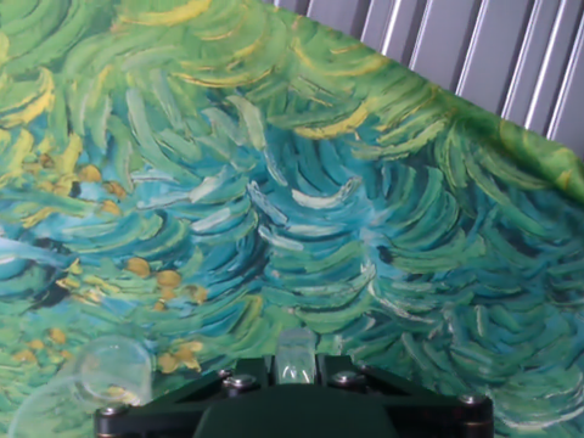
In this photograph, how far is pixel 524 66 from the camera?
397 mm

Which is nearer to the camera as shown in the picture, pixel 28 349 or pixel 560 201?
pixel 28 349

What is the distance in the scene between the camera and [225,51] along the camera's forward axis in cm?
35.6

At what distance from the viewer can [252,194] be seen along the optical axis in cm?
37.2

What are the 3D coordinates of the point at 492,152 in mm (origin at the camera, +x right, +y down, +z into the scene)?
(145, -48, 396)

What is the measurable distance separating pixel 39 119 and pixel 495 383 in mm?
376

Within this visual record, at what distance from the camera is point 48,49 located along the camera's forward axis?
0.338m

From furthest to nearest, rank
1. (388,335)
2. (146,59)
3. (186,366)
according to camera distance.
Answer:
1. (388,335)
2. (186,366)
3. (146,59)

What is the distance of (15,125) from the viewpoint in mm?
341

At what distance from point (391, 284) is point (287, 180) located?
4.26 inches

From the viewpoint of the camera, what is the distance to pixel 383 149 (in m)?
0.384

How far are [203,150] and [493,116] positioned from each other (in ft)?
0.637

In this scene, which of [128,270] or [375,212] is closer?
[128,270]

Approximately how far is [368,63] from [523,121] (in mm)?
129

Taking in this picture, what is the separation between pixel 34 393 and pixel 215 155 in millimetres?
195

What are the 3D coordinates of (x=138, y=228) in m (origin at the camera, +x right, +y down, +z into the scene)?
(-0.100, 0.006, 0.362)

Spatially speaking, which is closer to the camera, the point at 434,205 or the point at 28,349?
the point at 28,349

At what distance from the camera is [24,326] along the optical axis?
1.173ft

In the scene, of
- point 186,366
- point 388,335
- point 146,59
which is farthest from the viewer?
point 388,335

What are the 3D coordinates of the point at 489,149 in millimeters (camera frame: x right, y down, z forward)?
(143, -51, 394)

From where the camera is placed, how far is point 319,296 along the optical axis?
39.1cm

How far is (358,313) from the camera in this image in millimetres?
398

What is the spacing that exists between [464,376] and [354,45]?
0.259 metres
